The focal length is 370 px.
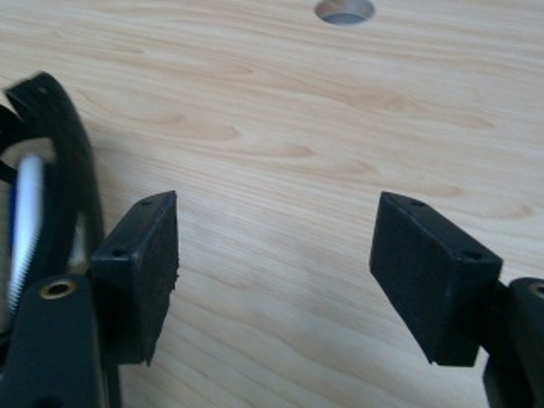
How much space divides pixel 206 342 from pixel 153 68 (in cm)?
21.7

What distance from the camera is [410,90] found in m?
0.26

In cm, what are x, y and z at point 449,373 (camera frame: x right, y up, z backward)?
(7.3, -7.0, -15.9)

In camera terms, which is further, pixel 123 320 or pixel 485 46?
pixel 485 46

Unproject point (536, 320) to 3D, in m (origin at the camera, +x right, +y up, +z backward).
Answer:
(0.042, -0.019, -0.063)

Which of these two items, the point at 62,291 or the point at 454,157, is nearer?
the point at 62,291

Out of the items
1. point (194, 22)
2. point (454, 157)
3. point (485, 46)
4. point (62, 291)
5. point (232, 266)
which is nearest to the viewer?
point (62, 291)

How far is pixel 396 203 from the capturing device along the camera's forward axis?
3.90 inches

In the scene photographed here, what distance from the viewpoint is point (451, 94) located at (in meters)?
0.26

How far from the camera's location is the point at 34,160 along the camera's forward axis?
0.684 ft

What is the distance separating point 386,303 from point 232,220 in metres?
0.09

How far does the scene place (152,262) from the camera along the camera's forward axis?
79 millimetres

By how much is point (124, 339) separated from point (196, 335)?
10.1 cm

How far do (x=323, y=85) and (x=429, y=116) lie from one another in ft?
0.24

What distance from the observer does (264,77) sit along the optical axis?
10.71 inches

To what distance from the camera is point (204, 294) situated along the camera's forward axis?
179 millimetres

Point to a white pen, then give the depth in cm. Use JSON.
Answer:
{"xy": [26, 230], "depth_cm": 18.0}

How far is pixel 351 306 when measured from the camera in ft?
0.57
